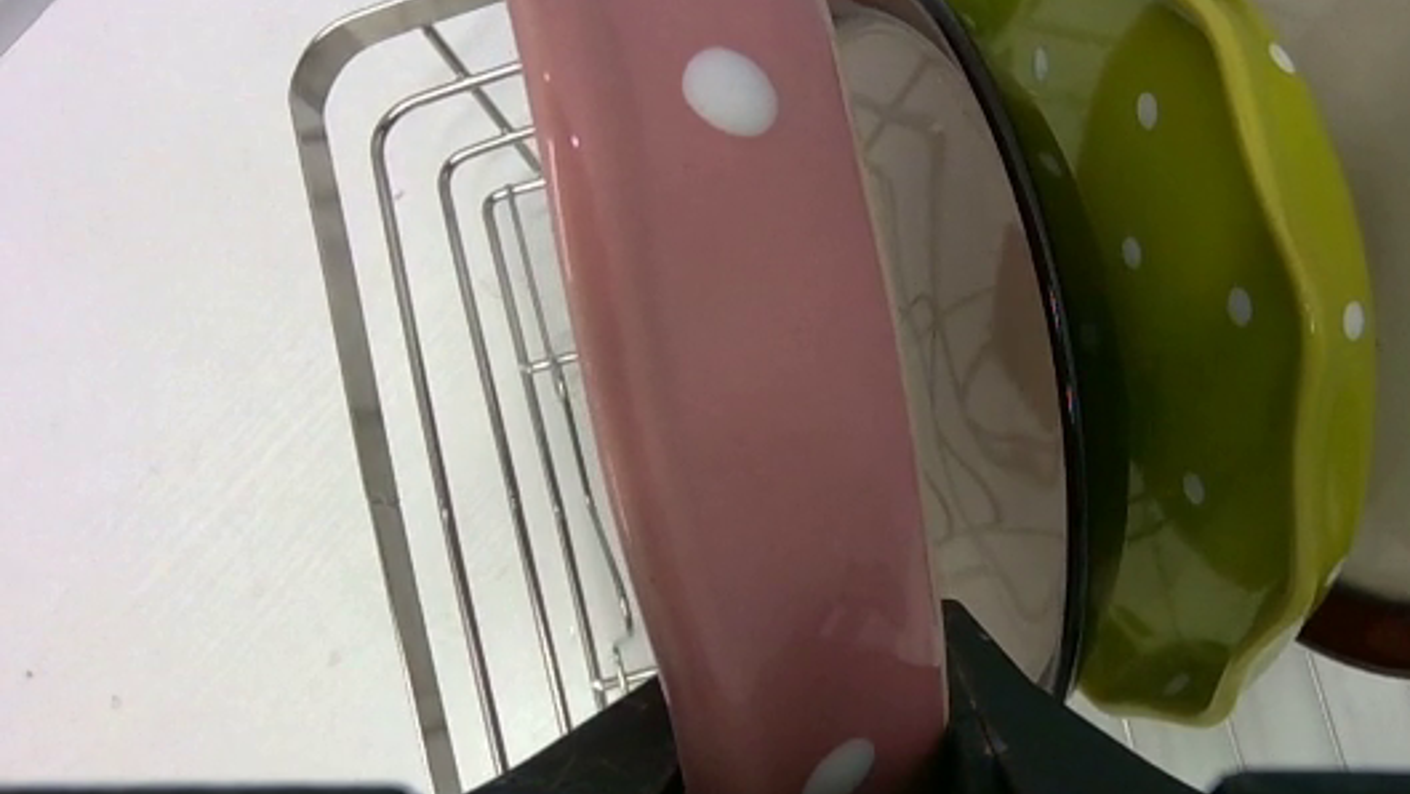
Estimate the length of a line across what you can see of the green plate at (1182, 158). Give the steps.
Physical size ≈ 5.1 cm
Edge pixels: (1067, 316), (1362, 257)
Size in pixels = √((1362 - 1067)² + (316 - 257)²) = 301 px
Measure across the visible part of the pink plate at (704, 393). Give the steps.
Physical size ≈ 2.5 cm
Edge pixels: (595, 416), (895, 353)
Size in pixels = √((895 - 595)² + (416 - 353)²) = 307 px
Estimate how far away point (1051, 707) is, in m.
0.100
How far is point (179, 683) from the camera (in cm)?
37.7
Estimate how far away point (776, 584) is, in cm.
8.5
